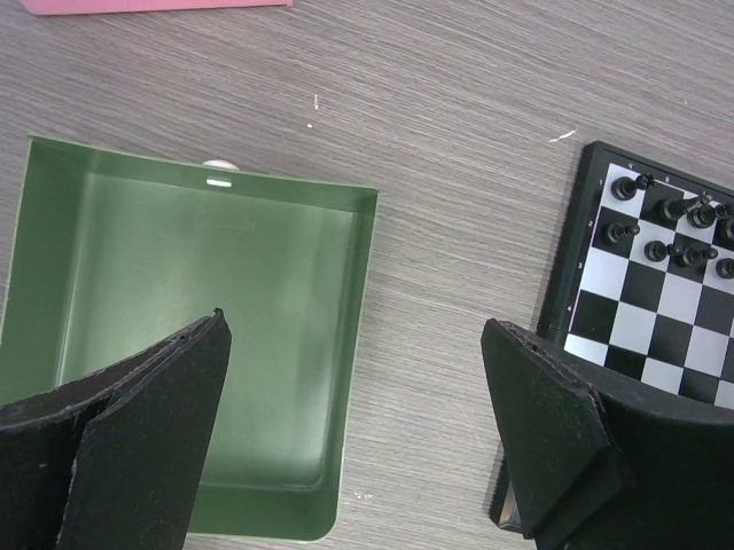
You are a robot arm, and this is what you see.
For pixel (x=33, y=438) and pixel (x=498, y=44), whose distance to the camera is larger?
Answer:
pixel (x=498, y=44)
Need depth of pixel (x=610, y=471) from the camera. Report lengths in inches. A rough figure will do. Say it as you would aloud.
Answer:
three inches
Depth of pixel (x=326, y=123) from the viewer (inches)? A rough figure will do. Say it as you would aloud.
Answer:
twelve inches
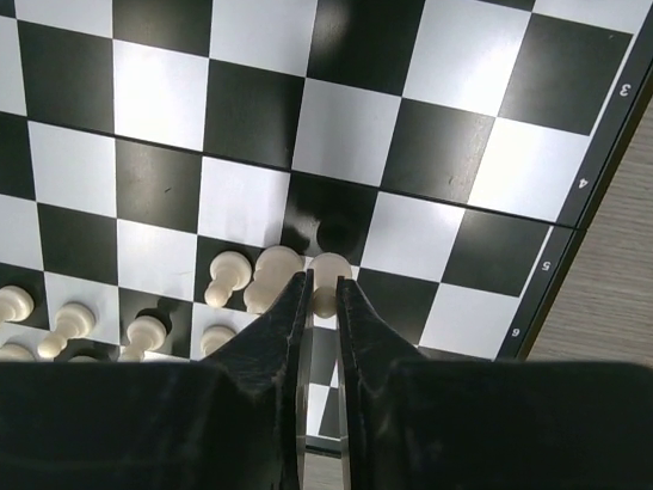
For pixel (x=359, y=126) and pixel (x=134, y=273), whose distance to the camera is larger?
Answer:
pixel (x=134, y=273)
Need depth of pixel (x=646, y=195) from the camera. Report lengths in inches. A rough figure will do. Say it as you would aloud.
Answer:
seven inches
Depth of pixel (x=301, y=11) from the viewer (inches)? A rough figure will do. Say it as you would aloud.
Answer:
five inches
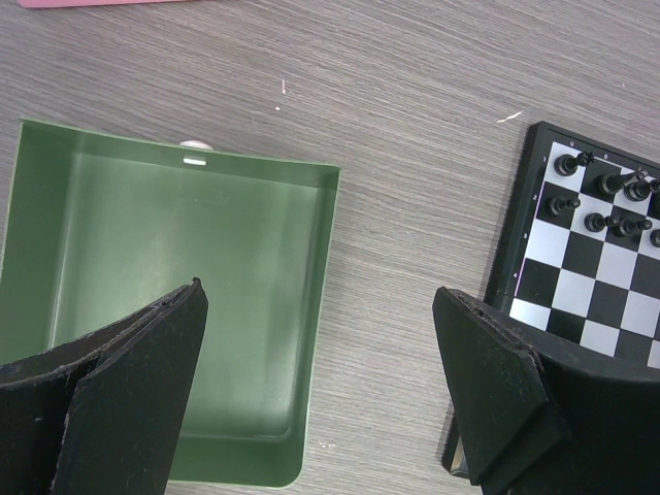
Need depth of pixel (x=590, y=362) from the camera. Report lengths in inches. A rough figure will do. Say it as you would aloud.
Answer:
three inches
Depth of pixel (x=318, y=184) from the viewer (inches)? A rough figure will do. Say it as you would aloud.
Answer:
twelve inches
